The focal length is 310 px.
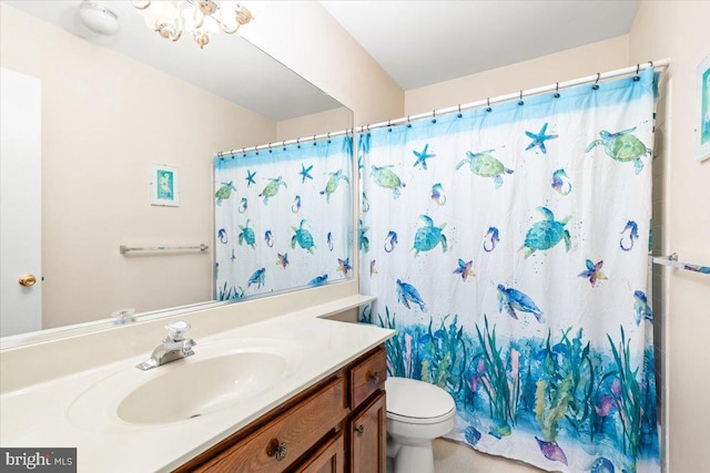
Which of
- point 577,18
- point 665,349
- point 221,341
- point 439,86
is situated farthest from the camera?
point 439,86

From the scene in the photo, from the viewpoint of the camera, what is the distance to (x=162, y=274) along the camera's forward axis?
3.42 feet

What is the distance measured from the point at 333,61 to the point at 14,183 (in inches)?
62.3

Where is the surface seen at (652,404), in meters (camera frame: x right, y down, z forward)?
(1.30, 0.74, 1.37)

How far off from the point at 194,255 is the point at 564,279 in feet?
5.42

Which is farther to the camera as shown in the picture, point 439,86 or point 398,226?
point 439,86

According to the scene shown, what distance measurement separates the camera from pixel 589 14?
181 cm

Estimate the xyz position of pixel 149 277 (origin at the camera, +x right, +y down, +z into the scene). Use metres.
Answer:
(-0.66, 0.13, 1.01)

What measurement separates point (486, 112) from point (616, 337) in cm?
125

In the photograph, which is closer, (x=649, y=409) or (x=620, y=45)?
(x=649, y=409)

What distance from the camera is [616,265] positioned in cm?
142

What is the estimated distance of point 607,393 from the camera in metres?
1.45

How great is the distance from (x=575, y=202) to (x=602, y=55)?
1.32 m

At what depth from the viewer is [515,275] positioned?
1.63m

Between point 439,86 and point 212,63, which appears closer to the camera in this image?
point 212,63

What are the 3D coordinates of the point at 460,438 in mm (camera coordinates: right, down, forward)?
(591, 1127, 1751)

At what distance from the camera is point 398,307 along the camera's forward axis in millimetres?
1929

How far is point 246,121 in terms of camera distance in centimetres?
137

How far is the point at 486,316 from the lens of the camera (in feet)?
5.57

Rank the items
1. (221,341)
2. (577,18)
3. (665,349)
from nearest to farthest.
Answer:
(221,341)
(665,349)
(577,18)

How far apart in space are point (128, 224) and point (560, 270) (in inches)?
70.9

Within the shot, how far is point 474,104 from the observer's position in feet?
5.57

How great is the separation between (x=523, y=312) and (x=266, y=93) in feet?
5.44
